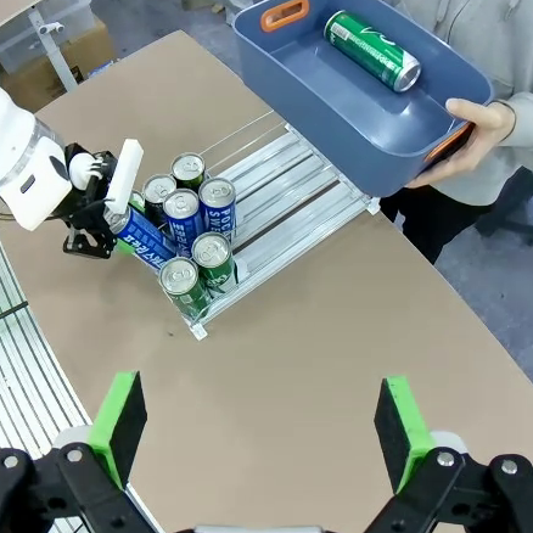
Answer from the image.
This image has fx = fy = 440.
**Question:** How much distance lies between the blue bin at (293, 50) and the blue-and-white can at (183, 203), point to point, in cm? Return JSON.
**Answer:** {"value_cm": 26.9}

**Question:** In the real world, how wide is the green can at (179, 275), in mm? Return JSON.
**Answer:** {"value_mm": 44}

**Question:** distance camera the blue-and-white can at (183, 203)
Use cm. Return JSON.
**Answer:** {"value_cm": 60.2}

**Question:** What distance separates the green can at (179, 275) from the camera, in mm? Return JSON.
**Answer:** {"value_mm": 561}

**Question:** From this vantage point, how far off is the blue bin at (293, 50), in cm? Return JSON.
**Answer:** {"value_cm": 56.7}

